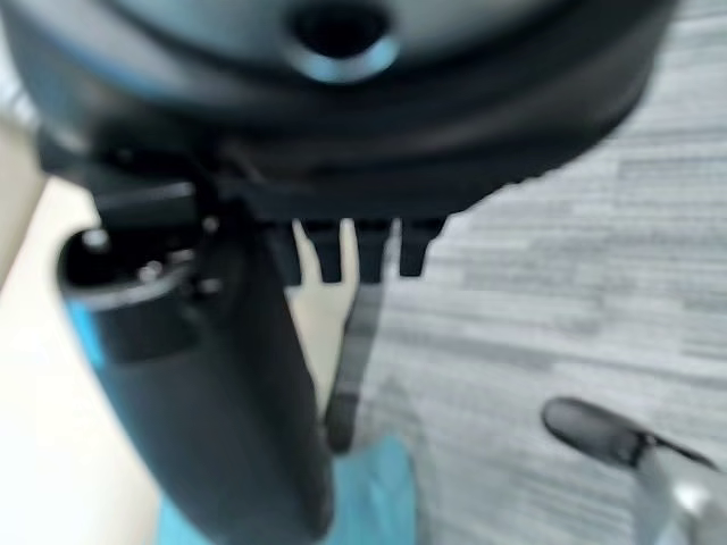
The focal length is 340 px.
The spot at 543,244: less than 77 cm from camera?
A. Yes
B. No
A. Yes

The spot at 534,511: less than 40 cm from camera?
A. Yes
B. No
B. No

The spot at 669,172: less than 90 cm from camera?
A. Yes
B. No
A. Yes

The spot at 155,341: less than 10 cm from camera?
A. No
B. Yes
B. Yes

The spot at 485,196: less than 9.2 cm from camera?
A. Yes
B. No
A. Yes

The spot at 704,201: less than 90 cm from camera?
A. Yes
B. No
A. Yes

